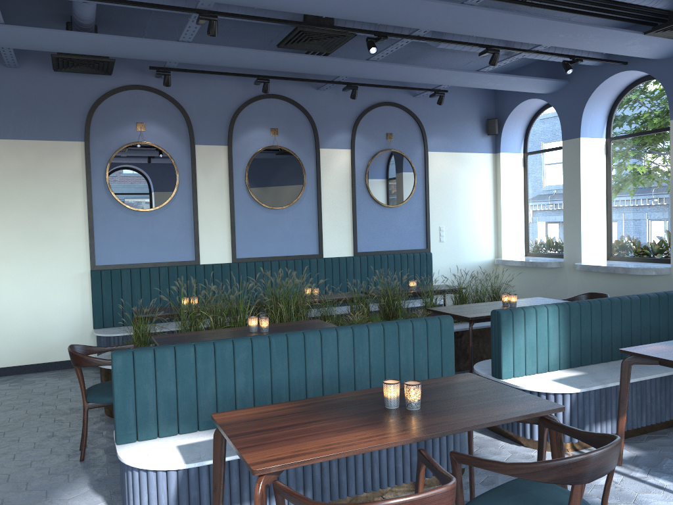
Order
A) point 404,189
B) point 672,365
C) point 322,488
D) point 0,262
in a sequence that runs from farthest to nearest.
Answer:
point 404,189
point 0,262
point 672,365
point 322,488

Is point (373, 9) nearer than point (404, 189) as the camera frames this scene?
Yes

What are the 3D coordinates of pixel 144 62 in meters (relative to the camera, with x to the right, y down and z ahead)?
(-2.36, -2.33, 7.17)

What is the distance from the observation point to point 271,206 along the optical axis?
7.87 m

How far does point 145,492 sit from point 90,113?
5.29 m

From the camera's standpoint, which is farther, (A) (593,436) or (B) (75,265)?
(B) (75,265)

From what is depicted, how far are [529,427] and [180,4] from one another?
14.9 ft

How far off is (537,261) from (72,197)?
6.23 metres

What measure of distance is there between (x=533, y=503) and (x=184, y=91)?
650 cm

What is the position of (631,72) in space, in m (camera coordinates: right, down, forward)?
(3.64, -2.23, 7.20)

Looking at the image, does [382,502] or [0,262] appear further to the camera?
[0,262]

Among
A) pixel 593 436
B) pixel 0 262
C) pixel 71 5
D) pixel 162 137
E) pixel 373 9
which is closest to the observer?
pixel 593 436

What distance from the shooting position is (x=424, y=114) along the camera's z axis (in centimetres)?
882

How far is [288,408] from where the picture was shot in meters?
2.71

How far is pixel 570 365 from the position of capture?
4459mm

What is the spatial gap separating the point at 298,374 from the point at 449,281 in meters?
5.93

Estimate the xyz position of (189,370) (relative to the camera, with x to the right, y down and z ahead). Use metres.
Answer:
(-0.82, 0.66, 3.27)

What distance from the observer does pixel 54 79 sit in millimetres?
6760

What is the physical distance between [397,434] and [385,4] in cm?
376

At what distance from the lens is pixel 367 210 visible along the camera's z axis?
8474mm

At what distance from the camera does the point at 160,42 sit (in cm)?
575

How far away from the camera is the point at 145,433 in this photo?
10.4 feet

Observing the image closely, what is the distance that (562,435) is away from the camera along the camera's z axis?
2610 millimetres
